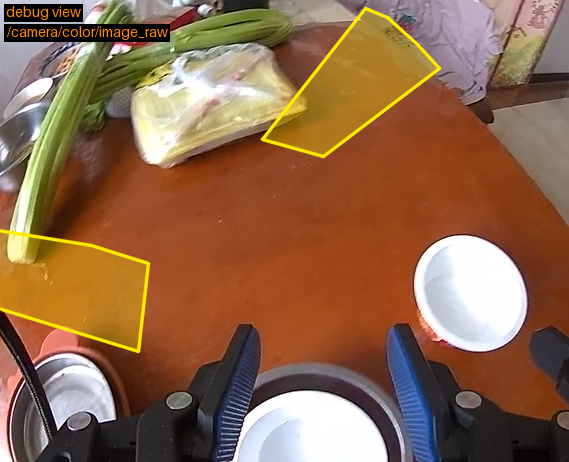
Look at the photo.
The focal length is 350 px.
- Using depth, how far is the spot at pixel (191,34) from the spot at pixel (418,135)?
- Around 15.0 in.
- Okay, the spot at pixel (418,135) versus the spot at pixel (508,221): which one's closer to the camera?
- The spot at pixel (508,221).
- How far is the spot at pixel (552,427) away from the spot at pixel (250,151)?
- Around 16.4 in.
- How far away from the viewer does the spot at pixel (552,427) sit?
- Around 2.1 in.
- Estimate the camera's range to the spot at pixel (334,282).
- Around 12.9 in.
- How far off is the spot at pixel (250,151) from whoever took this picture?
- Around 16.9 in.
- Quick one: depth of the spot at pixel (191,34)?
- Around 18.8 in.
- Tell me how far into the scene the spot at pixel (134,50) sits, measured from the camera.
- Around 17.7 in.
